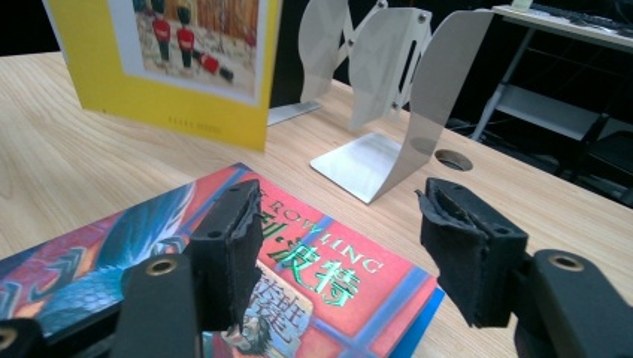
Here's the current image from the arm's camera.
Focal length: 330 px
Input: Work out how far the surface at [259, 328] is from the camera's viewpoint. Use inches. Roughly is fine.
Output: I'd say 6 in.
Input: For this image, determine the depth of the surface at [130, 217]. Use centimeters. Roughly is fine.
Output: 20 cm, roughly.
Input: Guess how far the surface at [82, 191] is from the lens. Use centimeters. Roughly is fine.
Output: Somewhere near 27 cm.
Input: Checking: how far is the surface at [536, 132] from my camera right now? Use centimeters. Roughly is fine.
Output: 186 cm or so.
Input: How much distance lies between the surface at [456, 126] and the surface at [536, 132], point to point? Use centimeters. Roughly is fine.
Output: About 44 cm, straight-line.
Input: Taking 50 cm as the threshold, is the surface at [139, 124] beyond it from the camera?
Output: No.
